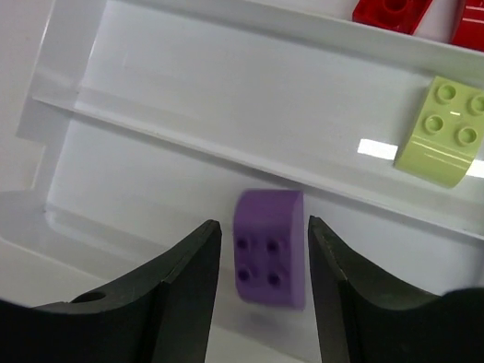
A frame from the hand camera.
### In the left-right direction, how far is the blurred purple brick at 269,249 from the fingers? In centimetres, please. Use signs: + is left.
-0.2

### Given the gripper's current pointing direction, how far ahead of the fingertips is the blurred purple brick at 269,249? In centimetres, please.
0.7

